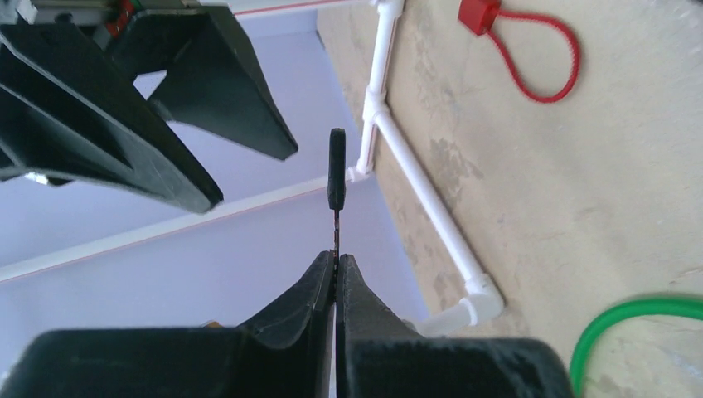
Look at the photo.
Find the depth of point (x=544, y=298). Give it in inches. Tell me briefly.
Looks like 14.4 inches.
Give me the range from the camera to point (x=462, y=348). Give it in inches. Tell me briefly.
About 1.3 inches from the camera.
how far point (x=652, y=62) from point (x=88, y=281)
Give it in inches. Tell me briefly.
~31.9 inches
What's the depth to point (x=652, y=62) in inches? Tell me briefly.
Somewhere near 8.6 inches.
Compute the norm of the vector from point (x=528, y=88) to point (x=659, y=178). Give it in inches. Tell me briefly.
5.0 inches
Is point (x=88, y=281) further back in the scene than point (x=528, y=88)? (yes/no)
Yes.
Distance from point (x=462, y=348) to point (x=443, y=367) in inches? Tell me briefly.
About 0.1 inches apart.
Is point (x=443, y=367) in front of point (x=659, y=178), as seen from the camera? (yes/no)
Yes.
